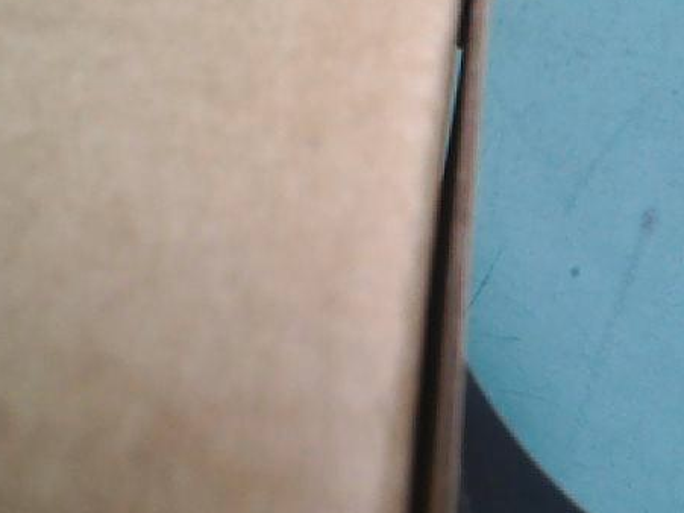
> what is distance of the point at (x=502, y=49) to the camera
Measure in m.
The point at (x=502, y=49) sits about 0.324 meters away.
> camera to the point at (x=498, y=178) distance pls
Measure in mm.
It's about 315 millimeters away.
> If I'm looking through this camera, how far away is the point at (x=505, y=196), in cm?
31.3 centimeters from the camera.
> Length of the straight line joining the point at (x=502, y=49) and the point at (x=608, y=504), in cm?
It's about 19.2 centimeters.
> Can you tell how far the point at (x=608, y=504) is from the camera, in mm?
289 millimeters or so.
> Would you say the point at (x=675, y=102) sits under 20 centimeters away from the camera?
No.
